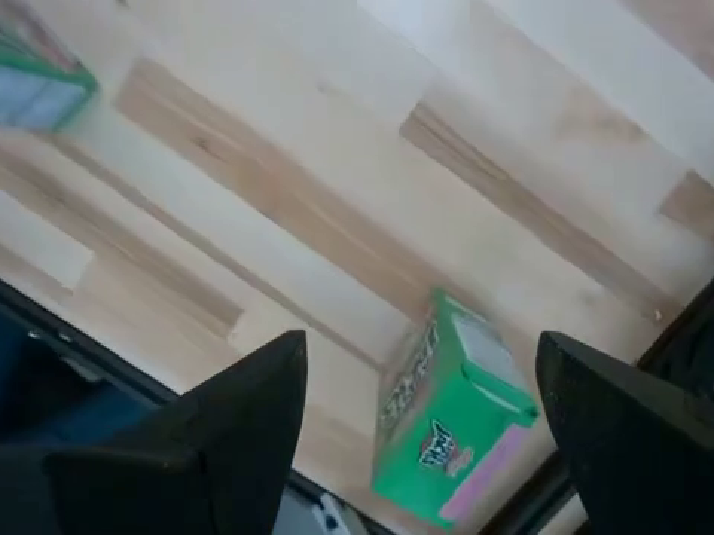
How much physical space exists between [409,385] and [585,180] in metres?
0.170

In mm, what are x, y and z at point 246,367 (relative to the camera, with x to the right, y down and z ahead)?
(-19, 18, 85)

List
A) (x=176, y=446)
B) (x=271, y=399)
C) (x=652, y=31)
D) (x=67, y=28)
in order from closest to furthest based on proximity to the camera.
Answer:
(x=176, y=446), (x=271, y=399), (x=652, y=31), (x=67, y=28)

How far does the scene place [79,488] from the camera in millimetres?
38

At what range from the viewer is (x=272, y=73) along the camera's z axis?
0.296m

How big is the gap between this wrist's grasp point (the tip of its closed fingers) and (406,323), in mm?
217

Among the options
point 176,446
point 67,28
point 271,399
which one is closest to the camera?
point 176,446

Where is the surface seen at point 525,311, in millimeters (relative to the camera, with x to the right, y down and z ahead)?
(113, 29, 315)

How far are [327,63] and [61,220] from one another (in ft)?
0.672

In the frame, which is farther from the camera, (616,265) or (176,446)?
(616,265)

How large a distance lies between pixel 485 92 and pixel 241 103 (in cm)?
15.0

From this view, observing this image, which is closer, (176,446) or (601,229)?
(176,446)

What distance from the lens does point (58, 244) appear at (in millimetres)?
332

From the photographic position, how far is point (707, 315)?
28.7 cm

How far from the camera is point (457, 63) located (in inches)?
11.23

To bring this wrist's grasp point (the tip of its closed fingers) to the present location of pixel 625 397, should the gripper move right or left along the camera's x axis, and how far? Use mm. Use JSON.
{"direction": "right", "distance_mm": 26}

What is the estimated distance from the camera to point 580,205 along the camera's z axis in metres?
0.297

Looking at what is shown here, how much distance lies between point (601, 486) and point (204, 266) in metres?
0.289

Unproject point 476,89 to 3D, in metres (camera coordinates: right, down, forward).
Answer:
(0.072, -0.107, 0.287)

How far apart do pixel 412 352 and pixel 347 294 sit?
0.065m

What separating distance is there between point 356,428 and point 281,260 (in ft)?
0.434

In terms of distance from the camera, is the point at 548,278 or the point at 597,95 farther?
the point at 548,278

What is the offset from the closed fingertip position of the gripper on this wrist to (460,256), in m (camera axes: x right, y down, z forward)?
(0.052, -0.027, 0.202)

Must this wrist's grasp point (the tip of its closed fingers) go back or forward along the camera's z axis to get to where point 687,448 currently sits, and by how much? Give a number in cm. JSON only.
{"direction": "back", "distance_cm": 5.0}

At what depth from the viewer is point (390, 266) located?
1.037 feet

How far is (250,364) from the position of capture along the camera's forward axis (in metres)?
0.086

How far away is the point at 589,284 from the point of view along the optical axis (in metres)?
0.307
